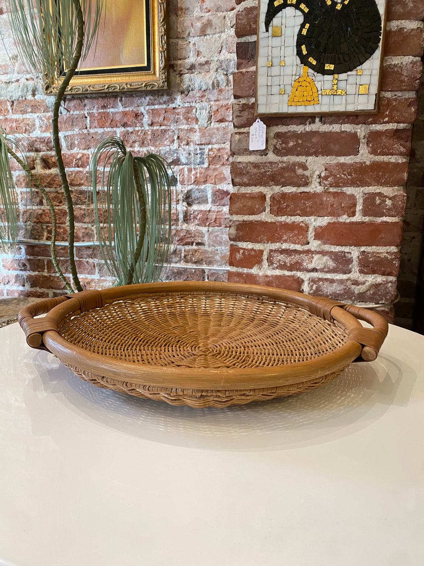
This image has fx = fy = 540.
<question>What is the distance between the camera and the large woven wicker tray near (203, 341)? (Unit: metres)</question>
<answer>It's 0.795 m away.</answer>
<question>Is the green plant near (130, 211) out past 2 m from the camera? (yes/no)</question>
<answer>No</answer>
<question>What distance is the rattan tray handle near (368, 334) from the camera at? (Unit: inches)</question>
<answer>The depth is 26.3 in.</answer>
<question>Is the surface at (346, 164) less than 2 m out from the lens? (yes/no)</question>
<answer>Yes</answer>
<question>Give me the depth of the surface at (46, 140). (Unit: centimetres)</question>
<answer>I'd estimate 174.6 cm.</answer>
